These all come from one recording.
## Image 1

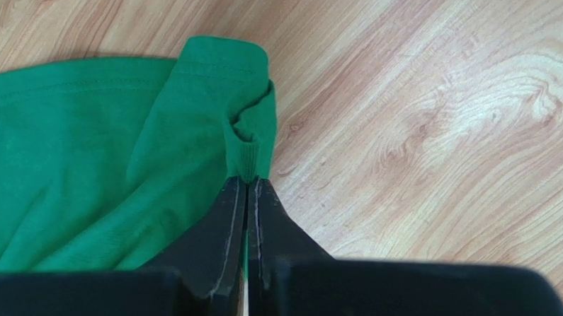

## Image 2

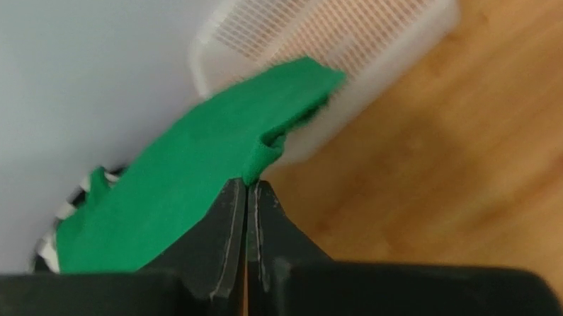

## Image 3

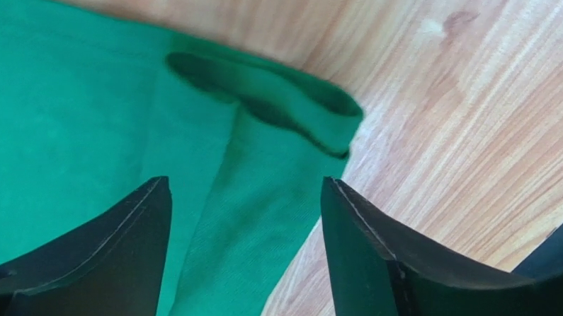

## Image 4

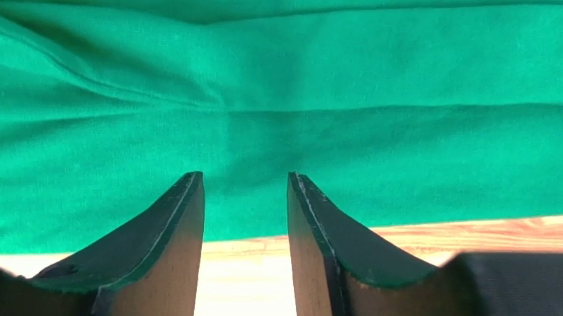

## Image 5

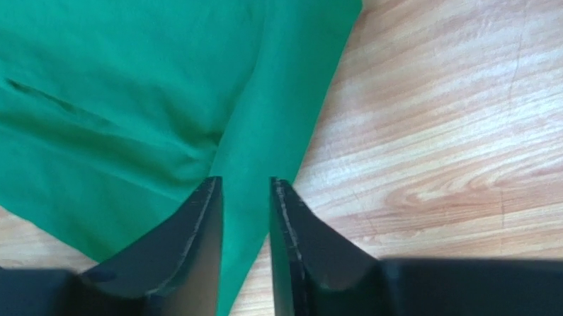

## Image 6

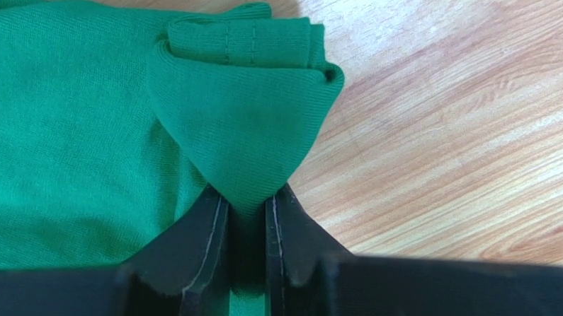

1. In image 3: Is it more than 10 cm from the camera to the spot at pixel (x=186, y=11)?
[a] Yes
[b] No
[a] Yes
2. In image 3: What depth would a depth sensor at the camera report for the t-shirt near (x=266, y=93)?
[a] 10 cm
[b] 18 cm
[b] 18 cm
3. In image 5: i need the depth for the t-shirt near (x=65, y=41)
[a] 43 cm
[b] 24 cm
[b] 24 cm
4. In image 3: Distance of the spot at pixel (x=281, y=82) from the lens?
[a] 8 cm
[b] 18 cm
[b] 18 cm
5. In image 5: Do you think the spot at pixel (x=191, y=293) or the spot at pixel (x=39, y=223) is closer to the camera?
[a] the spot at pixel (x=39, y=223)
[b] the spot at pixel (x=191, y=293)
[b] the spot at pixel (x=191, y=293)
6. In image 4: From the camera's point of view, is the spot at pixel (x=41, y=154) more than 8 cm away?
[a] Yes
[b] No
[a] Yes
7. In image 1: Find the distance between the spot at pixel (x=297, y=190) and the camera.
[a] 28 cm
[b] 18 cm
[a] 28 cm
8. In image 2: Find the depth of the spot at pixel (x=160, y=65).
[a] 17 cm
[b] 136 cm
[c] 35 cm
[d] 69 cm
[d] 69 cm
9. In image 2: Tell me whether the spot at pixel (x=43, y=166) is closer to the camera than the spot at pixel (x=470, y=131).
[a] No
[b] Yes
[a] No
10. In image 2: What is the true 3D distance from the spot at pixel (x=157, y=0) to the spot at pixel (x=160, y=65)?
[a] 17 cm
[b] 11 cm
[b] 11 cm
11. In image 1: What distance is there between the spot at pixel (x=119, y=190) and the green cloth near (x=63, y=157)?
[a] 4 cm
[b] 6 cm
[a] 4 cm
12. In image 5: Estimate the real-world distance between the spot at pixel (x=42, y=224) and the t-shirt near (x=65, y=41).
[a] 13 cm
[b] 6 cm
[a] 13 cm
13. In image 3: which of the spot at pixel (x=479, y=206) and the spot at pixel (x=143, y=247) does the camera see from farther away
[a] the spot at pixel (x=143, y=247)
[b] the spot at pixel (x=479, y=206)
[b] the spot at pixel (x=479, y=206)
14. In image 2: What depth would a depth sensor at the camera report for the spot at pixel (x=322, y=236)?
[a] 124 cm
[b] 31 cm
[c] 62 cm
[c] 62 cm
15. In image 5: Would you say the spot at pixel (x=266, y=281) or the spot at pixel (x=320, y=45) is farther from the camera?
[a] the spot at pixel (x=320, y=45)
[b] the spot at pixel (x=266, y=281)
[b] the spot at pixel (x=266, y=281)
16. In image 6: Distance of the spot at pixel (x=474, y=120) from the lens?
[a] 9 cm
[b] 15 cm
[b] 15 cm
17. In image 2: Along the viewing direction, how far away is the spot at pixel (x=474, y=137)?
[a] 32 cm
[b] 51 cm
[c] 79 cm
[b] 51 cm
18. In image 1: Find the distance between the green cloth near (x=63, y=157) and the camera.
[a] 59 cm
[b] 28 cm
[b] 28 cm
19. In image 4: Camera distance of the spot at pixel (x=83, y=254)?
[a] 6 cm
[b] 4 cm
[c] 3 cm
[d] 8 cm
[d] 8 cm
